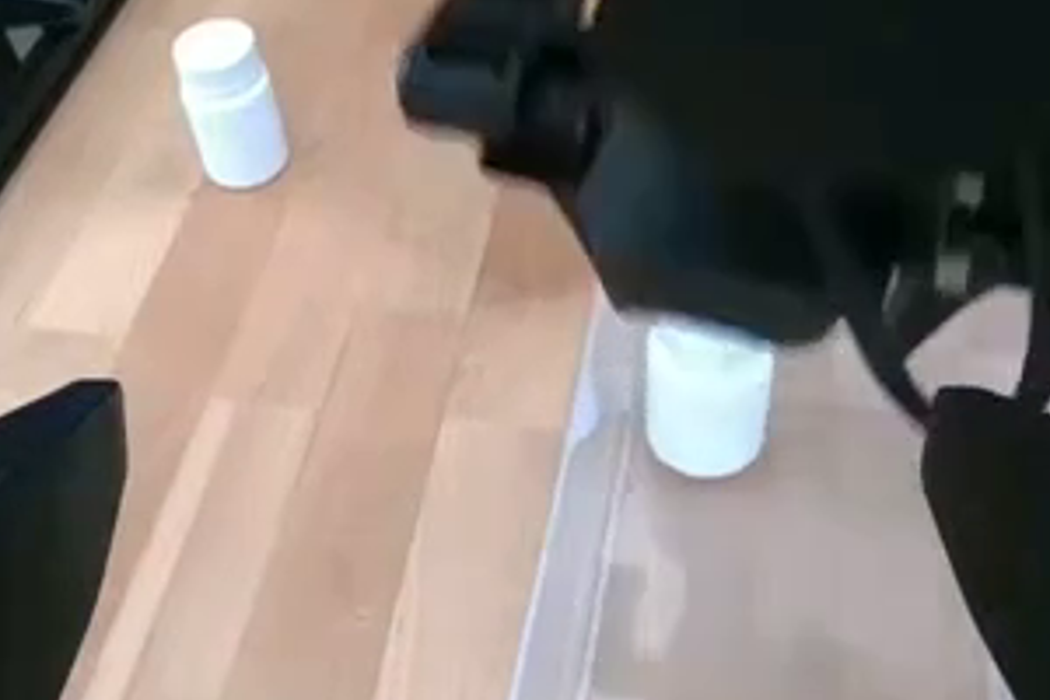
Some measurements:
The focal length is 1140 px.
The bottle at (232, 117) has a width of 40mm.
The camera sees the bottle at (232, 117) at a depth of 508mm.
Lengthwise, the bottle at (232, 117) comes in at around 79mm.
